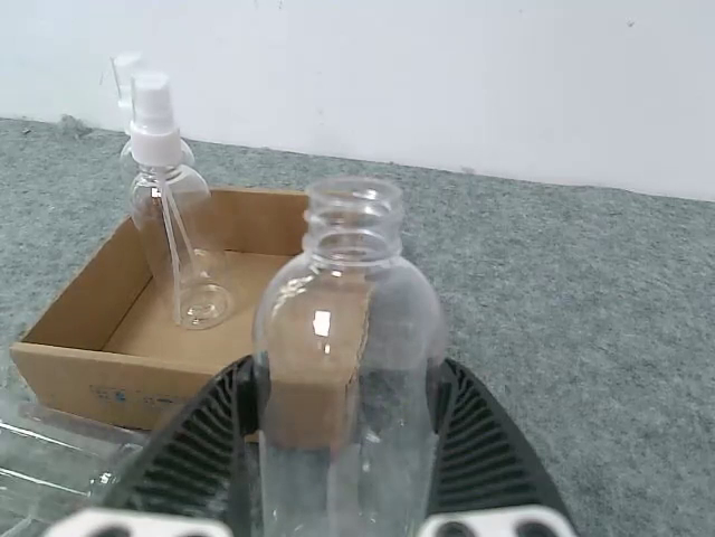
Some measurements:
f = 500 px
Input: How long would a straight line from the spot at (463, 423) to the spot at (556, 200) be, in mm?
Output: 462 mm
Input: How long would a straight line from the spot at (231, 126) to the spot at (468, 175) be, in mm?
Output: 280 mm
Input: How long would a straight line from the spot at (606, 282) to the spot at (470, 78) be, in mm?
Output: 237 mm
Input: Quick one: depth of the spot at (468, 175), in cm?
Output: 56.3 cm
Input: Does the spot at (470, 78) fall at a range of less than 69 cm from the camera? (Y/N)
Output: Y
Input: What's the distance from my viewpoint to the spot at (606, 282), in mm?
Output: 430 mm
